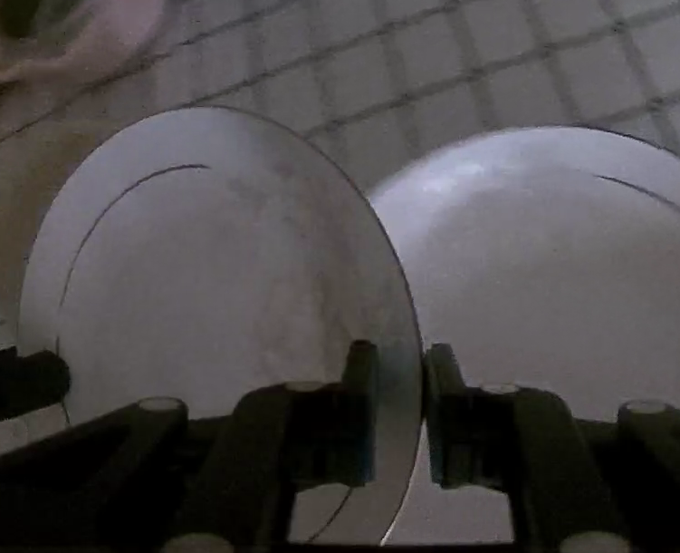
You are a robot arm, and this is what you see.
Operator: Where along the depth axis is the surface at x=320, y=222, counting from the camera?
A. 16 centimeters
B. 8 centimeters
Robot: A
Operator: Distance of the surface at x=320, y=222 relative to the surface at x=393, y=101?
A. 18 centimeters
B. 28 centimeters
Robot: A
Operator: What's the depth to the surface at x=393, y=101?
A. 33 centimeters
B. 19 centimeters
Robot: A
